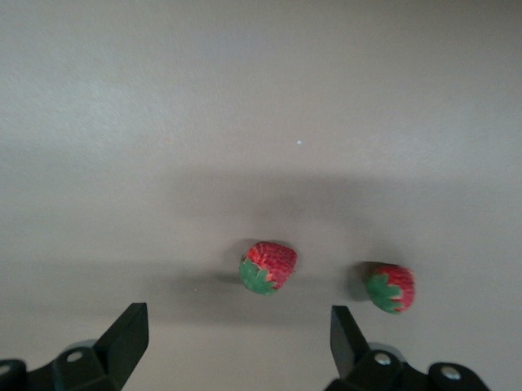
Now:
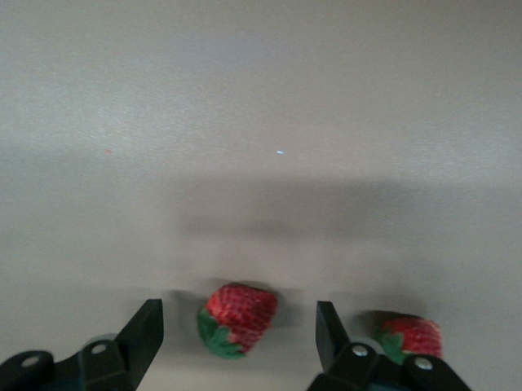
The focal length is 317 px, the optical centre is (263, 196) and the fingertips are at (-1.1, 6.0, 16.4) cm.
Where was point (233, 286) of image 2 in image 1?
[265, 242]
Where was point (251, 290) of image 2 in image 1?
[279, 245]
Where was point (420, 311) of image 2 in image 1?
[398, 261]
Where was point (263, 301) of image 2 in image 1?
[288, 253]
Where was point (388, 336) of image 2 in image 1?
[377, 276]
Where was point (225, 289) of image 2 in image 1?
[260, 244]
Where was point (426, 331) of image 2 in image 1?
[403, 272]
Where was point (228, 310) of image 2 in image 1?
[265, 258]
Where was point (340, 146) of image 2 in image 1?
[344, 138]
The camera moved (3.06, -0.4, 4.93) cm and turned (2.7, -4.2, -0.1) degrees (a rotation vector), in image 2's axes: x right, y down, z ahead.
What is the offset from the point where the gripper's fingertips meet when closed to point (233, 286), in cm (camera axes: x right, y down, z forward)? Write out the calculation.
Same point in image 1: (265, 242)
Lens distortion: small
Without the rotation = (265, 242) rotated by (-2.7, 4.2, 0.1) degrees = (288, 258)
Parallax in x = 288 - 233 = 55 px
Pixels from centre = 288 - 263 = 25 px
Depth = (focal length * move right - pixels from centre * move ahead) / parallax = (317 * 3.06 - 25 * 4.93) / 55 = (970.02 - 123.25) / 55 = 846.77 / 55 = 15.4 cm
Right of the camera = (x - centre x) * depth / focal length = (233 - 263) * 15.4 / 317 = -1.5 cm
Down from the camera = (y - centre y) * depth / focal length = (286 - 196) * 15.4 / 317 = 4.4 cm
From the fingertips = (right, down, depth) - fingertips = (-1.5, 4.4, 15.4) - (-1.1, 6.0, 16.4) = (-0.4, -1.6, -1.0) cm
Would closing now pinch that exact spot? maybe
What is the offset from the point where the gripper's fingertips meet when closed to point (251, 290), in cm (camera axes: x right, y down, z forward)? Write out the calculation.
Same point in image 1: (279, 245)
Lens distortion: small
Without the rotation = (279, 245) rotated by (-2.7, 4.2, 0.1) degrees = (303, 261)
Parallax in x = 303 - 251 = 52 px
Pixels from centre = 303 - 263 = 40 px
Depth = (focal length * move right - pixels from centre * move ahead) / parallax = (317 * 3.06 - 40 * 4.93) / 52 = (970.02 - 197.2) / 52 = 772.82 / 52 = 14.9 cm
Right of the camera = (x - centre x) * depth / focal length = (251 - 263) * 14.9 / 317 = -0.6 cm
Down from the camera = (y - centre y) * depth / focal length = (290 - 196) * 14.9 / 317 = 4.4 cm
From the fingertips = (right, down, depth) - fingertips = (-0.6, 4.4, 14.9) - (-1.1, 6.0, 16.4) = (0.5, -1.6, -1.5) cm
Would closing now pinch that exact spot? maybe
